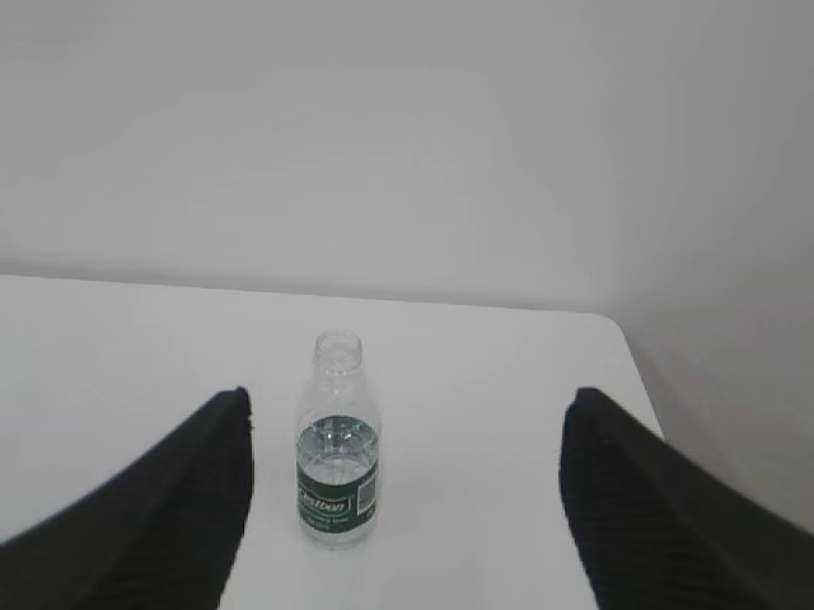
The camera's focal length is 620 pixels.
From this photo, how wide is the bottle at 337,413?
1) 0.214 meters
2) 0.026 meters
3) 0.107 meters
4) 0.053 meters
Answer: 4
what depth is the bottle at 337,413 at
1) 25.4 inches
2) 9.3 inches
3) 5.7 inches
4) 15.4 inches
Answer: 4
